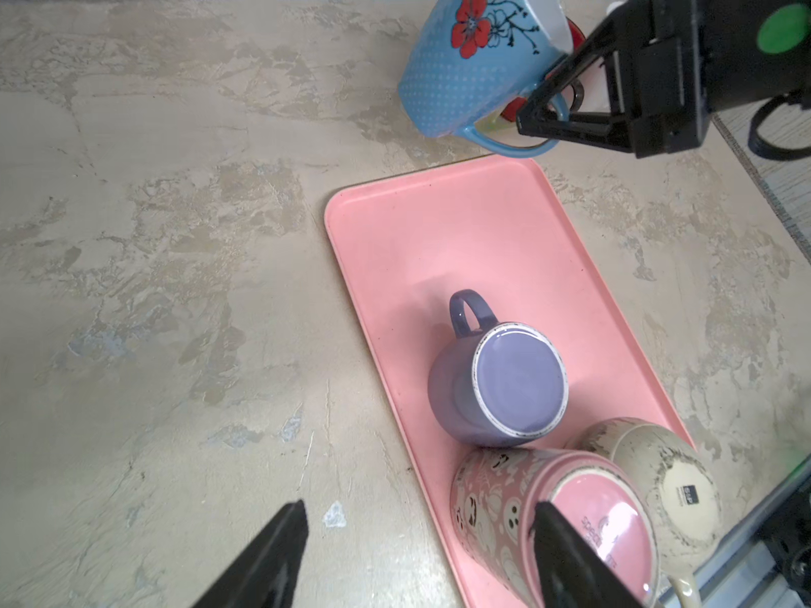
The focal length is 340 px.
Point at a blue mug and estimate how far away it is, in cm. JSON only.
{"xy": [487, 49], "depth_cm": 20.2}
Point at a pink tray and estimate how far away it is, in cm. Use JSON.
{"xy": [430, 233], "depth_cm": 35.6}
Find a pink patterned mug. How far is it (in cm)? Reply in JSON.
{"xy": [505, 480], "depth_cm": 21.3}
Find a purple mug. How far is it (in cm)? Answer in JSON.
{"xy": [498, 374], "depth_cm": 23.3}
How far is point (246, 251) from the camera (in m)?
0.306
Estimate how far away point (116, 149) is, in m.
0.308
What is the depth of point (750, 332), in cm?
43.0
